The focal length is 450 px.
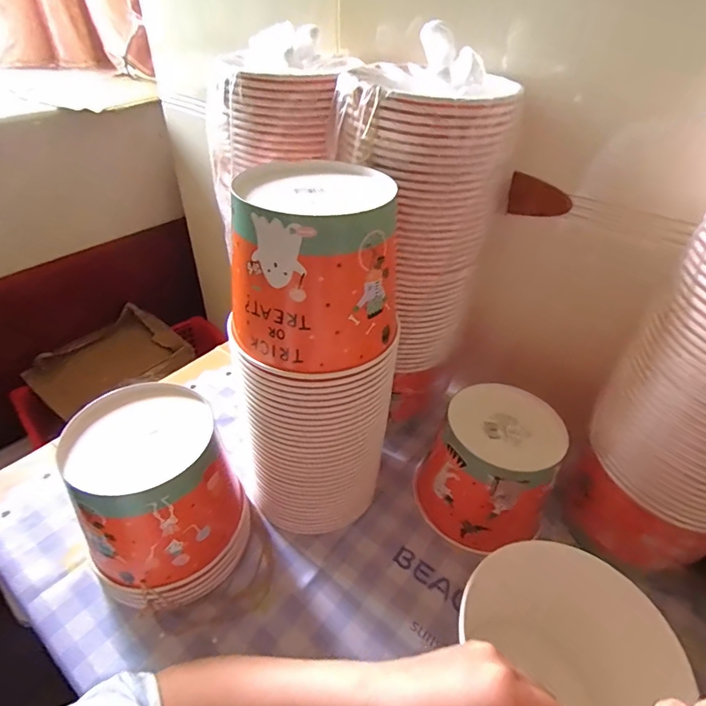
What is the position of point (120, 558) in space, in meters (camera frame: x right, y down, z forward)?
(-0.208, 0.184, 0.404)

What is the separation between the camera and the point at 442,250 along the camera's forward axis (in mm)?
463

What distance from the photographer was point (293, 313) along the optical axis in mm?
353

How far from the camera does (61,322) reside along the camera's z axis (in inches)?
39.66

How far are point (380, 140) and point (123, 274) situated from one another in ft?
2.730

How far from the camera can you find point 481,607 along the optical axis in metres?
0.434

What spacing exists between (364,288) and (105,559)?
1.102 ft

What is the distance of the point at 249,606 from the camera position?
46.9cm

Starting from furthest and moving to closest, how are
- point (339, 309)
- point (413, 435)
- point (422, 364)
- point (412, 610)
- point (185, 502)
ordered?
point (413, 435)
point (422, 364)
point (412, 610)
point (185, 502)
point (339, 309)

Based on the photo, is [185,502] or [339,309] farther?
[185,502]

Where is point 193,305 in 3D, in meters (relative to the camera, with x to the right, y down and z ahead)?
(-0.445, -0.131, 1.257)

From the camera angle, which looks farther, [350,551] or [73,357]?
[73,357]

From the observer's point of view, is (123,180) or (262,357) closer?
(262,357)

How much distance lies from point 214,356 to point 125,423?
0.328 m

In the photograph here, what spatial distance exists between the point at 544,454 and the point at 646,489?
0.094 metres

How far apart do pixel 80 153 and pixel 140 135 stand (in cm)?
14.0

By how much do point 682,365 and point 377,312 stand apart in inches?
9.97

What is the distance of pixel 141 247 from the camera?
1.031 meters

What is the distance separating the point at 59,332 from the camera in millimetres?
1024

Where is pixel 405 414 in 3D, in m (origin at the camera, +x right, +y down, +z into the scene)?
(0.073, 0.085, 0.624)

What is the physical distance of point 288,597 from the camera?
0.476 meters

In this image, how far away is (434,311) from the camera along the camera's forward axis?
51.3 centimetres

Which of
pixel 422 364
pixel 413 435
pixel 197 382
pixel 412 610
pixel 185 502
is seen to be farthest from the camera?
pixel 197 382
